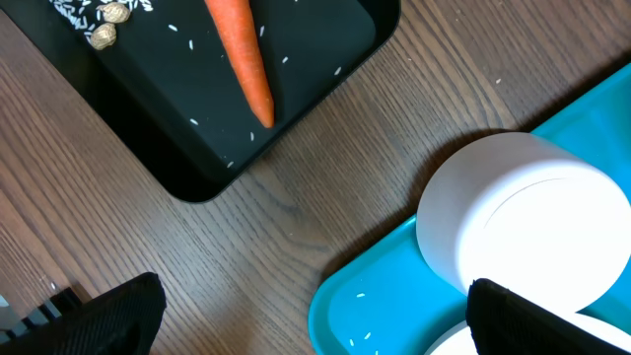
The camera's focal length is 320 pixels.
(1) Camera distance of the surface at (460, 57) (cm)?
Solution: ~21.9 centimeters.
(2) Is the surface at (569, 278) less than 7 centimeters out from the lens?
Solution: Nope.
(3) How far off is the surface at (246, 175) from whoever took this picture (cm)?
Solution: ~24.4 centimeters.
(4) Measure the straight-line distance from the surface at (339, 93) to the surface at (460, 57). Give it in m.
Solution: ~0.086 meters.
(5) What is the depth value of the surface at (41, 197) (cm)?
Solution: ~26.2 centimeters.
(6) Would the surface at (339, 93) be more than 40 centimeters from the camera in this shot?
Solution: Nope.
